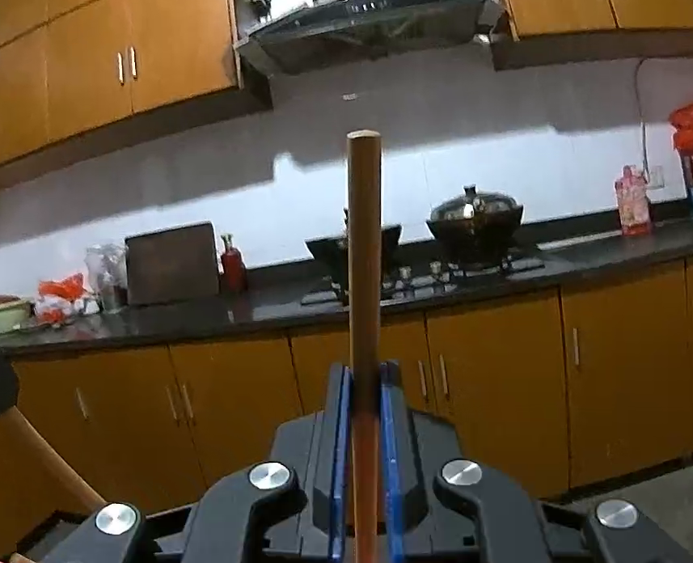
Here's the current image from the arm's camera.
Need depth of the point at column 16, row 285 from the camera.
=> Around 2.17 meters.
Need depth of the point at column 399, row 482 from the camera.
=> Around 0.08 meters.
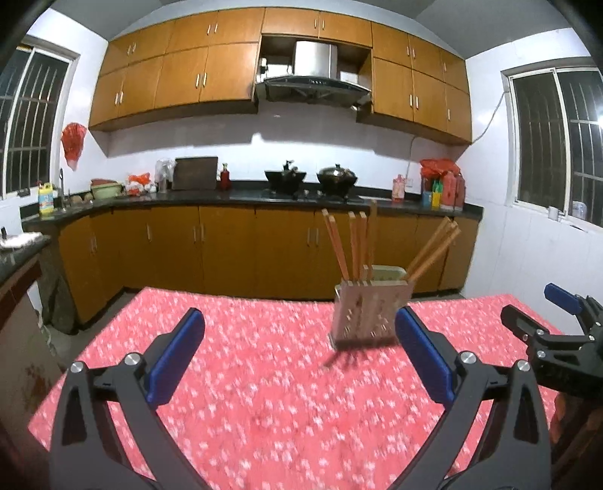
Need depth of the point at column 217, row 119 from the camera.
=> Around 1.75 meters.
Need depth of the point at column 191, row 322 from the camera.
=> Around 0.10 meters.
